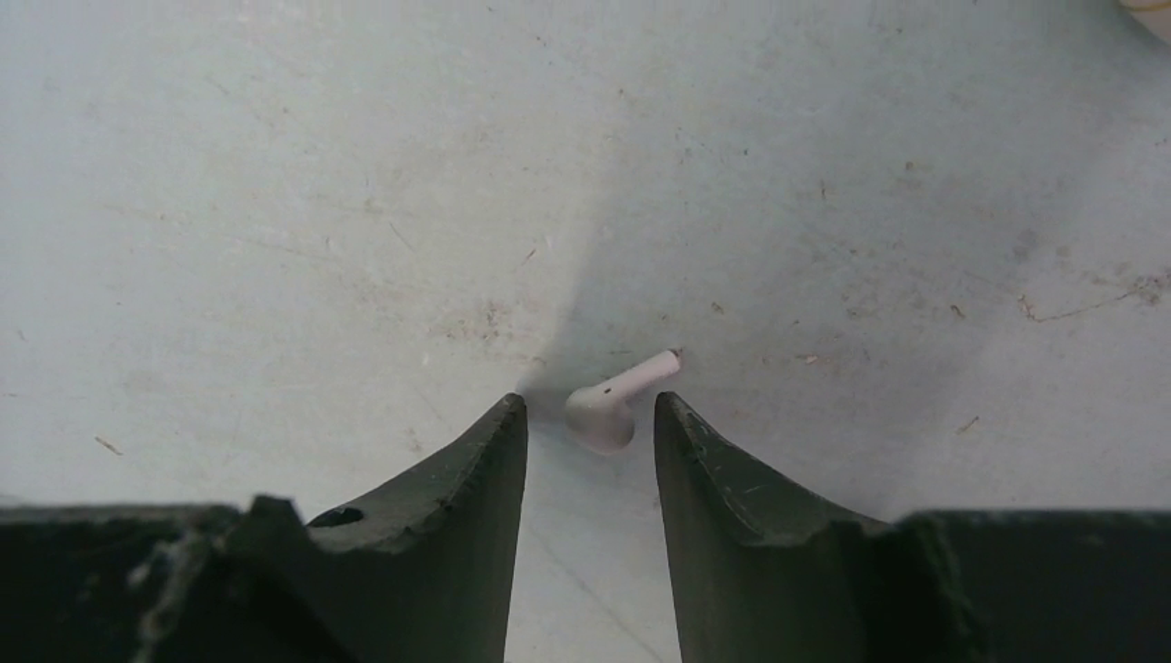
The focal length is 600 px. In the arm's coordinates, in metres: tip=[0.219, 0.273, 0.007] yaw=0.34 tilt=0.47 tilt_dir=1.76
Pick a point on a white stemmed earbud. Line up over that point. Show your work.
White stemmed earbud: pixel (599, 420)
Going straight down, the gripper lands at: (586, 397)
Error right in the image: about 0.003 m
Error up in the image: about -0.006 m
Image right, in the arm's axes = (cos(yaw), sin(yaw)) = (cos(0.34), sin(0.34)) = (0.943, 0.333)
Image up, in the arm's axes = (-sin(yaw), cos(yaw)) = (-0.333, 0.943)
Move = error right * image right + error up * image up = 0.003 * (0.943, 0.333) + (-0.006) * (-0.333, 0.943) = (0.005, -0.005) m
Goal = tip + move = (0.219, 0.273) + (0.005, -0.005) = (0.224, 0.268) m
Distance to move = sqrt(0.005^2 + (-0.005)^2) = 0.007 m
Lined up to begin with (within 0.02 m)? 0.007 < 0.02, so yes
